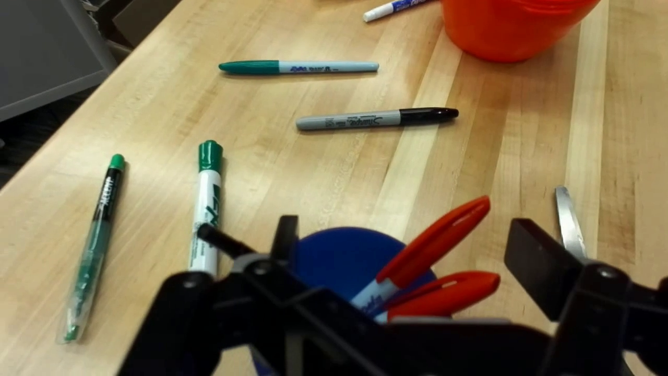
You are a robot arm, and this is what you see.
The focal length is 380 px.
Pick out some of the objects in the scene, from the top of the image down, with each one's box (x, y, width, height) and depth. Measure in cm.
1. orange bowl: [441, 0, 159, 62]; 31.6 cm
2. teal marker: [219, 60, 160, 15]; 33.9 cm
3. black marker: [296, 108, 163, 23]; 31.7 cm
4. teal marker: [188, 140, 35, 138]; 24.5 cm
5. green highlighter pen: [58, 154, 67, 189]; 23.6 cm
6. silver metal utensil: [555, 186, 33, 74]; 27.3 cm
7. red marker: [351, 196, 139, 117]; 15.8 cm
8. blue cup: [254, 227, 182, 149]; 17.7 cm

